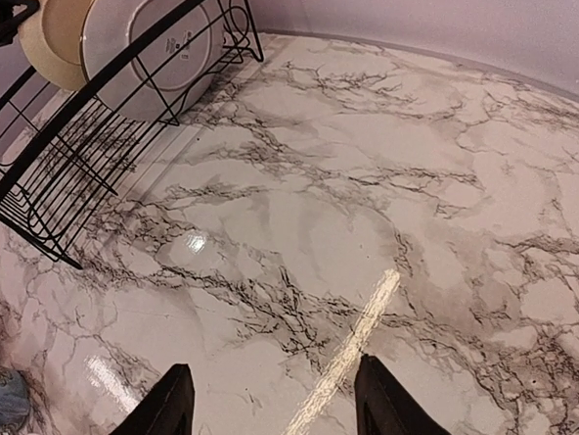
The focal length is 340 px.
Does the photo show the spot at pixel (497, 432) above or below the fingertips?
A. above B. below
B
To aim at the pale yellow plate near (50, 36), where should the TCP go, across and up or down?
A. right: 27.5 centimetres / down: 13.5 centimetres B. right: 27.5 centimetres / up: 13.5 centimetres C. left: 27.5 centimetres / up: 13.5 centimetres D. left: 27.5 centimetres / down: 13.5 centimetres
C
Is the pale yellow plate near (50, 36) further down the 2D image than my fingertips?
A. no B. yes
A
